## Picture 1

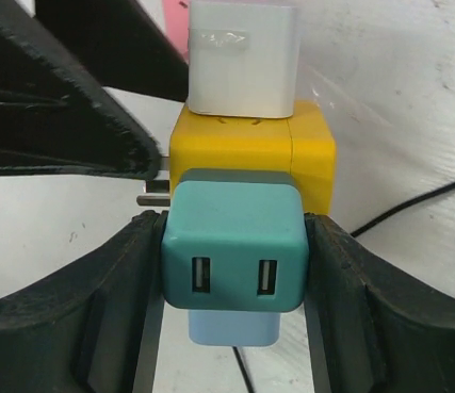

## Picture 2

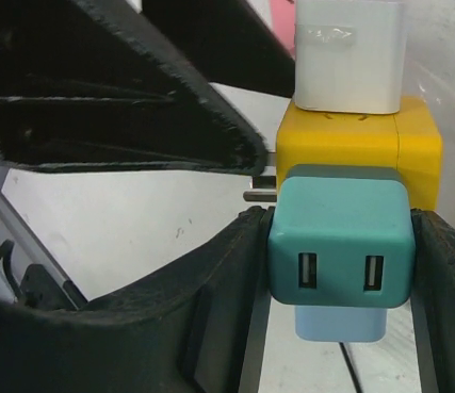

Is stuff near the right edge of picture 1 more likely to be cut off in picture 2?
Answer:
yes
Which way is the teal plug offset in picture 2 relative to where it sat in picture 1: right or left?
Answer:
right
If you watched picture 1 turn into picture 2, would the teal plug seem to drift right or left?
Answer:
right
